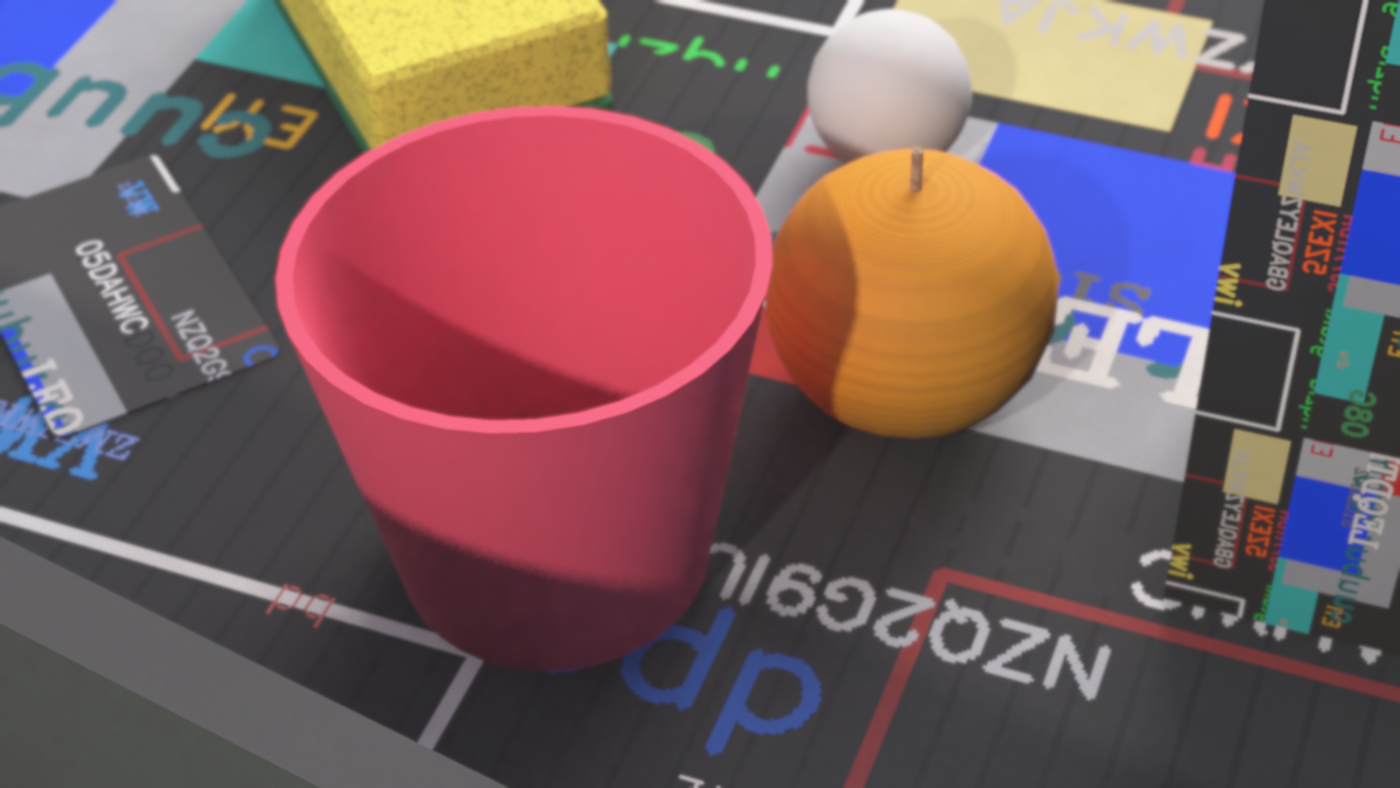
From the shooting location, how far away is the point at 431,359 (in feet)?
1.585

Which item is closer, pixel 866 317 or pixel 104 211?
pixel 866 317

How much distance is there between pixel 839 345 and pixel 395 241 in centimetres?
9.2

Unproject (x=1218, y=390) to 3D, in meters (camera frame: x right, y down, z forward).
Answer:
(0.096, -0.001, 0.431)

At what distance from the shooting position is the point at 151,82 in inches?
24.07

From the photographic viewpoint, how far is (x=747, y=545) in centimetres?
48.8

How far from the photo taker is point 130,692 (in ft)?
1.025

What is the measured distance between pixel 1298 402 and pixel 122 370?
0.863ft

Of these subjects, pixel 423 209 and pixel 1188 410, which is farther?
pixel 1188 410

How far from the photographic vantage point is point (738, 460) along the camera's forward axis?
19.93 inches

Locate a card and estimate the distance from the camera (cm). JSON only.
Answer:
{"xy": [119, 298], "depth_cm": 54.9}

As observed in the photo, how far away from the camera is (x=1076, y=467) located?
502 millimetres

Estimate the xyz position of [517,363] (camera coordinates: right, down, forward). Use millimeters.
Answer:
(-39, -6, 495)

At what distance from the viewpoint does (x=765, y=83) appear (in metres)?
0.603

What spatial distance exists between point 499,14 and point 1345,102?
0.824 ft

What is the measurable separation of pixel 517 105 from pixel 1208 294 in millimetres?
175

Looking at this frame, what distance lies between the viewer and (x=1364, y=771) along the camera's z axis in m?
0.443

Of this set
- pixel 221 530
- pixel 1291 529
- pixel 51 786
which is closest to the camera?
pixel 51 786
